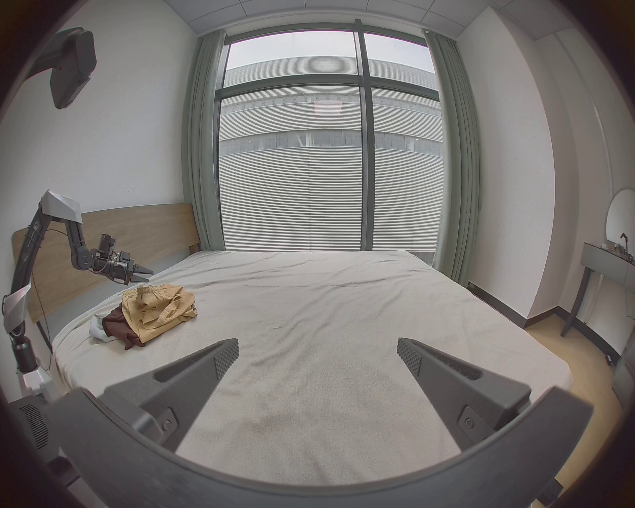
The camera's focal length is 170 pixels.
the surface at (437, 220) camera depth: 142 cm
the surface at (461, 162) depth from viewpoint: 114 cm
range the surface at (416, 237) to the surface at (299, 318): 140 cm
